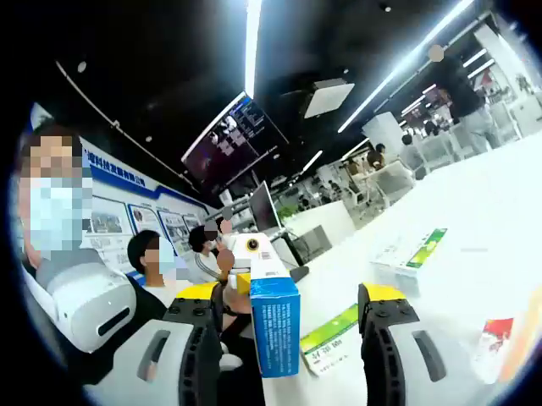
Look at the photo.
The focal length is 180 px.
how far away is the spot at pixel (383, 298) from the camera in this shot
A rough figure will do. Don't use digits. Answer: eight centimetres
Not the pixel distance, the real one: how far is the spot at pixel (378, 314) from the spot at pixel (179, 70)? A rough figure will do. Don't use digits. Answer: two hundred twenty-one centimetres
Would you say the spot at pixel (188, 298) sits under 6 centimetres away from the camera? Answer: nope
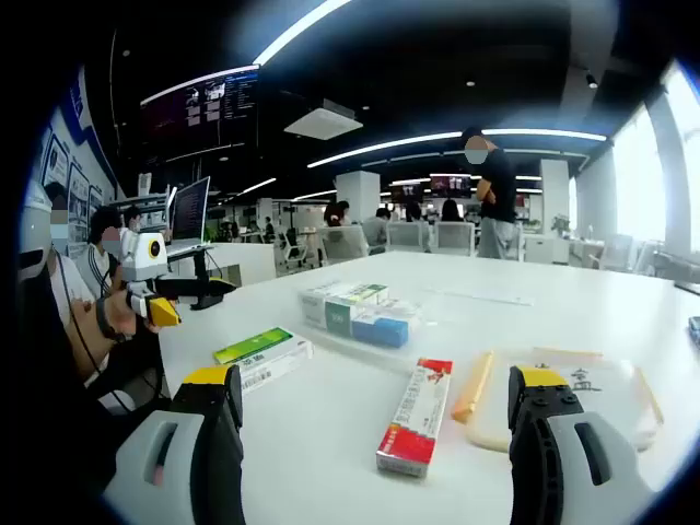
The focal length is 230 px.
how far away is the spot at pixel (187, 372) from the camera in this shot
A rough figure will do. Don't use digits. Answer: twenty-two centimetres
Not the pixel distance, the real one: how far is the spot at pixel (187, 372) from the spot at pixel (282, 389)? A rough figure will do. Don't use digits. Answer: sixteen centimetres
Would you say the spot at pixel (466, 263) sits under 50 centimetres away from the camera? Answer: nope
